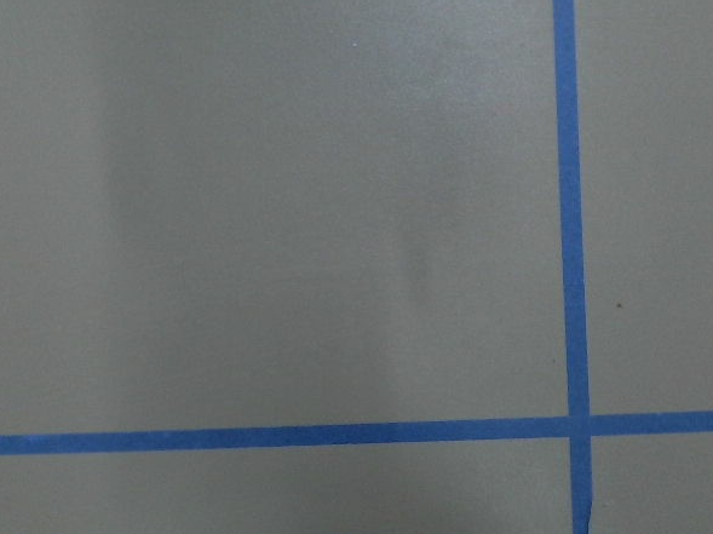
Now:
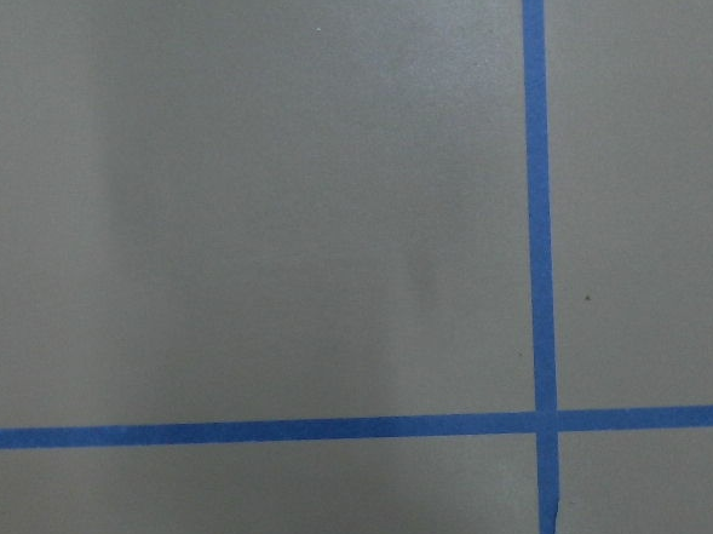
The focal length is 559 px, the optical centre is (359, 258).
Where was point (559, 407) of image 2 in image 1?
[592, 412]
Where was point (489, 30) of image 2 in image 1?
[521, 44]
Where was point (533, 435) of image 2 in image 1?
[566, 439]
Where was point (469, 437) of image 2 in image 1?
[503, 442]
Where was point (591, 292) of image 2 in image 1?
[623, 299]
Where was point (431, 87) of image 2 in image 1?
[465, 100]
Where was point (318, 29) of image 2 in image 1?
[355, 45]
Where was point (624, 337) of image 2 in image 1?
[655, 343]
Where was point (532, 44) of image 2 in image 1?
[563, 57]
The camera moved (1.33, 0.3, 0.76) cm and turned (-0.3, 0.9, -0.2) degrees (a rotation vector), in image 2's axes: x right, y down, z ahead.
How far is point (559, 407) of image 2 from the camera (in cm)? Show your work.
Same point in image 1: (592, 412)
Lens distortion: small
With the camera's turn undone = (592, 412) rotated by (0.3, -0.9, 0.2) degrees = (581, 409)
Shift in x = 581 - 559 = 22 px
Pixels from centre = 581 - 359 = 222 px
Depth = (focal length · move right - pixels from centre · move ahead) / shift = (559 · 1.33 - 222 · 0.76) / 22 = (743.47 - 168.72) / 22 = 574.75 / 22 = 26.1 cm
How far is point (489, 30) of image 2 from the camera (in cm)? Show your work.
Same point in image 1: (521, 44)
Lens distortion: small
With the camera's turn undone = (521, 44) rotated by (0.3, -0.9, 0.2) degrees = (513, 42)
Shift in x = 513 - 489 = 24 px
Pixels from centre = 513 - 359 = 154 px
Depth = (focal length · move right - pixels from centre · move ahead) / shift = (559 · 1.33 - 154 · 0.76) / 24 = (743.47 - 117.04) / 24 = 626.43 / 24 = 26.1 cm
